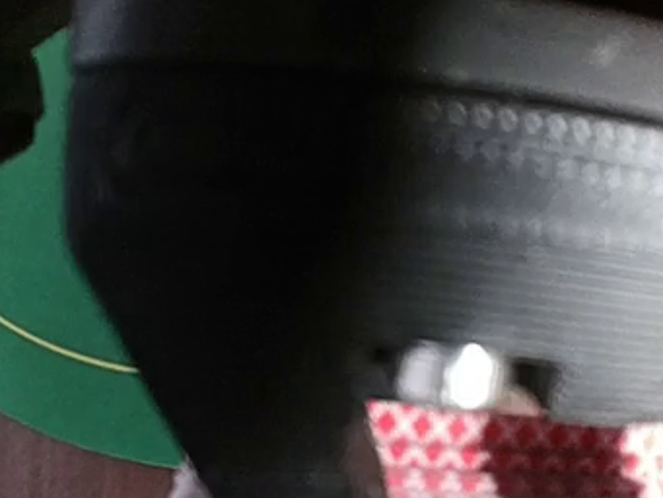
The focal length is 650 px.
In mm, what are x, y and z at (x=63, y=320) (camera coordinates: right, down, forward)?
(-110, 27, 251)

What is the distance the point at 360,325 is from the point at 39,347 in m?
0.26

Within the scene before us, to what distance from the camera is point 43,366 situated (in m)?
0.25

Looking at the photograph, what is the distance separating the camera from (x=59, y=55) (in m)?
0.26

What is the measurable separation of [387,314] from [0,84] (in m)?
0.05

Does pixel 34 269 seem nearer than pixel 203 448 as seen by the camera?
No

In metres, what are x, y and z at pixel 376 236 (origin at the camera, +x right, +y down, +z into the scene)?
(0.002, -0.001, 0.029)

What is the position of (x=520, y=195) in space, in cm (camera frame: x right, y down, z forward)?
(0.8, -0.2, 2.7)

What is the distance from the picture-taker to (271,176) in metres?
0.03

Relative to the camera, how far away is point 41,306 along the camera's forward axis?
0.25m

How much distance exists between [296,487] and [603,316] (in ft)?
0.07

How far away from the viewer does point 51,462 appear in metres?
0.25

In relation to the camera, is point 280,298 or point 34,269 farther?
point 34,269

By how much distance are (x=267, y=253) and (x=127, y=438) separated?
0.24 metres

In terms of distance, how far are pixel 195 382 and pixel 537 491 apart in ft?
0.15

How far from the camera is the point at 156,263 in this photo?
0.098ft

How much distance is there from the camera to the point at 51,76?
26.4cm

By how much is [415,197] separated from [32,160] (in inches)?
10.68

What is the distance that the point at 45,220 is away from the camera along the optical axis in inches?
10.14

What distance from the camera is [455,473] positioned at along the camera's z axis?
6.5 cm

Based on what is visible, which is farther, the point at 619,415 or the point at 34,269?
the point at 34,269
